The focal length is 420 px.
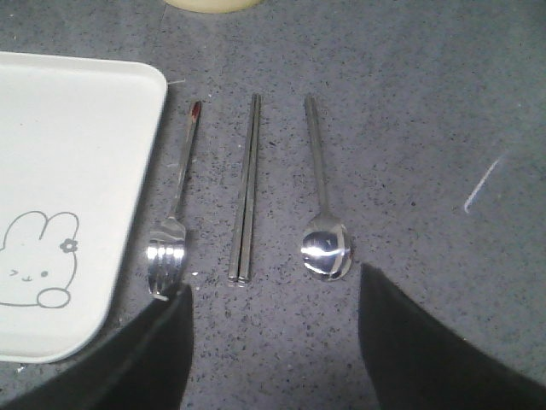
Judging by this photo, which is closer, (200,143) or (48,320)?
(48,320)

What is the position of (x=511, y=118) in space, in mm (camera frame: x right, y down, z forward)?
(225, -72, 396)

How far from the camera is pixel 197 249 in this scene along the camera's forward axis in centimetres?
29.8

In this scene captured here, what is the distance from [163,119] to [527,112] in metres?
0.340

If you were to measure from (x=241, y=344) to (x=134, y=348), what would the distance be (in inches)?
7.61

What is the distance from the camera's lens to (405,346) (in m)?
0.084

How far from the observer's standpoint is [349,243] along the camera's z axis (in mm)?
306

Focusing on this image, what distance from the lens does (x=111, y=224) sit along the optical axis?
30.4 centimetres

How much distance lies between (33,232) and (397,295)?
27.8 cm

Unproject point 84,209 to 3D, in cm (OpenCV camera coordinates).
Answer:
(-13.7, 1.1, 31.0)

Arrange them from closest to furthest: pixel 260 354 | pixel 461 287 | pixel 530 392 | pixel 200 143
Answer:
pixel 530 392
pixel 260 354
pixel 461 287
pixel 200 143

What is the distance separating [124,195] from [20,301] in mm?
97

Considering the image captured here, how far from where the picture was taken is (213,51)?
0.427m

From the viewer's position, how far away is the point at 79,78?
0.389m

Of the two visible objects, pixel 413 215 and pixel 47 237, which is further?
pixel 413 215

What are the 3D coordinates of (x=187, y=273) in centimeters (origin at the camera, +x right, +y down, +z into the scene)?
(-5.7, 5.4, 28.8)

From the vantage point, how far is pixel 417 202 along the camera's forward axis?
33.3cm

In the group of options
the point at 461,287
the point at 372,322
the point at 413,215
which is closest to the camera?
the point at 372,322

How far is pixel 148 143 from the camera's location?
348 mm

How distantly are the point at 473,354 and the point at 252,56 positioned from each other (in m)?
0.393

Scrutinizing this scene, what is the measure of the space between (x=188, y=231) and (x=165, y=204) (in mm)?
30

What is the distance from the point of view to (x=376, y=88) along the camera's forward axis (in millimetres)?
409

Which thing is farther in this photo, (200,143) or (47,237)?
(200,143)
